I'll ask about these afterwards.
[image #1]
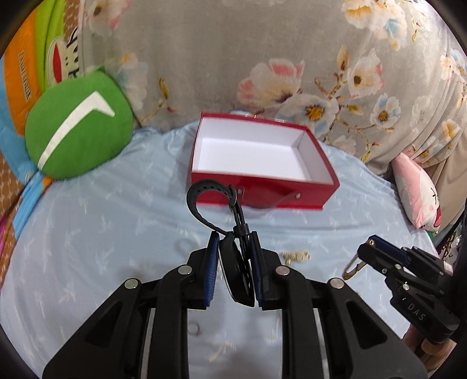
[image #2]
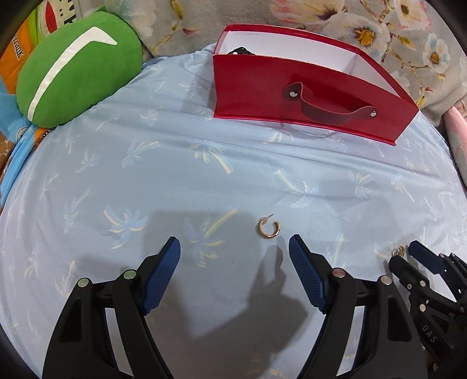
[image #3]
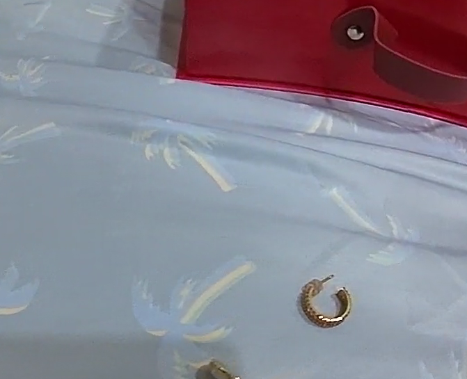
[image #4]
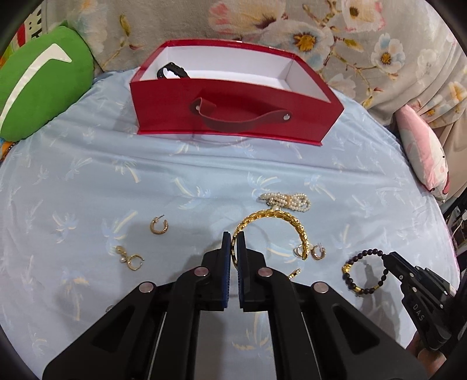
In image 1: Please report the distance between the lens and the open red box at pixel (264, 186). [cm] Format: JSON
{"answer_cm": 34.7}
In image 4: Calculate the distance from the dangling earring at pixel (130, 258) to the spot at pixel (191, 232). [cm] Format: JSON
{"answer_cm": 6.7}
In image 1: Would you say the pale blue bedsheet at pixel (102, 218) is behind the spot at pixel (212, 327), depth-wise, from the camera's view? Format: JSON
{"answer": true}
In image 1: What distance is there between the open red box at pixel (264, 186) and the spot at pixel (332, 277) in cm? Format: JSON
{"answer_cm": 23.1}
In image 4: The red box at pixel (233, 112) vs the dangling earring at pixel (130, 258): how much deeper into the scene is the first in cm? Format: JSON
{"answer_cm": 9.7}
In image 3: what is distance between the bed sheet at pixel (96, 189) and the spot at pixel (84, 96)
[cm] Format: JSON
{"answer_cm": 8.0}
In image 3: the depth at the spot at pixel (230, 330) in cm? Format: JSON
{"answer_cm": 13.5}
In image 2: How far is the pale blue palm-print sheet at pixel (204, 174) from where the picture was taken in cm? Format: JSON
{"answer_cm": 17.0}
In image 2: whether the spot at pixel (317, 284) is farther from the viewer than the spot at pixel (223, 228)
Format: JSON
{"answer": false}
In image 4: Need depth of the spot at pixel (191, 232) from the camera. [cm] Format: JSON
{"answer_cm": 17.0}
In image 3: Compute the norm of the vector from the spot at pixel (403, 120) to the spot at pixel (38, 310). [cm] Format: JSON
{"answer_cm": 22.9}
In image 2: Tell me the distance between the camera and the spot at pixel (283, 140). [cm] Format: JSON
{"answer_cm": 20.2}
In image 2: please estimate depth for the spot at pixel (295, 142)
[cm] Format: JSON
{"answer_cm": 20.0}
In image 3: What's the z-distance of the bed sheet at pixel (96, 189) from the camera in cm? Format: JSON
{"answer_cm": 17.5}
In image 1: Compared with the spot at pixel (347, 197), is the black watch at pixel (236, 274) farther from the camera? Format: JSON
{"answer": false}
